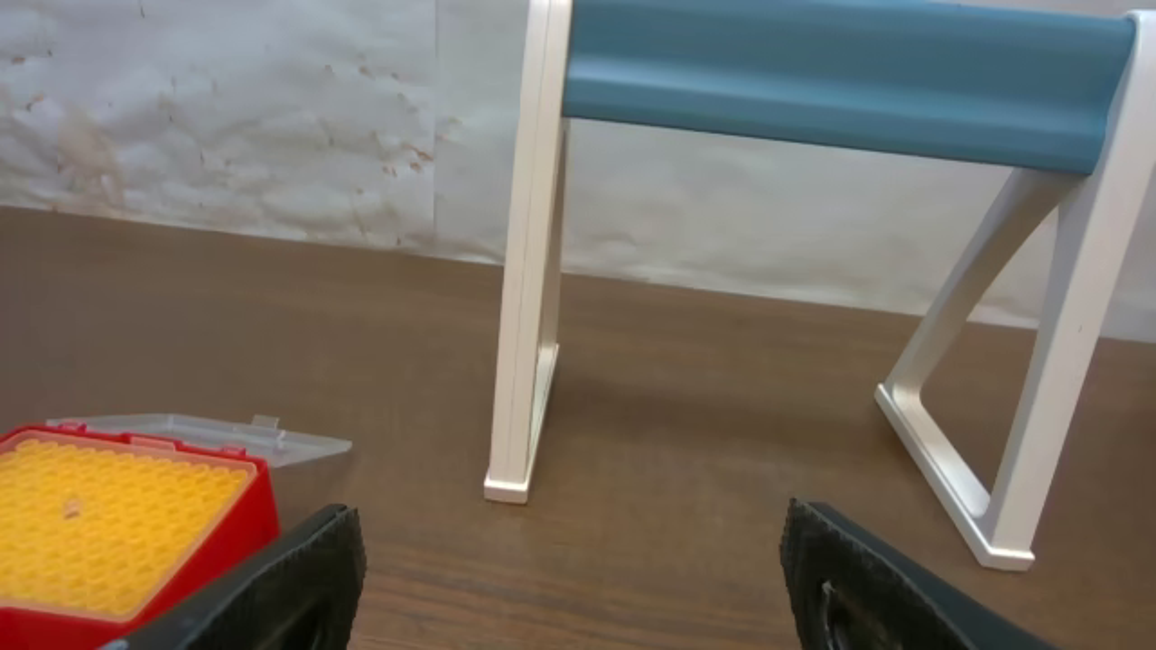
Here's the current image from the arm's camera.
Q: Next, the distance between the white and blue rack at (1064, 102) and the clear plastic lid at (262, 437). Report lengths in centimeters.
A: 47.9 cm
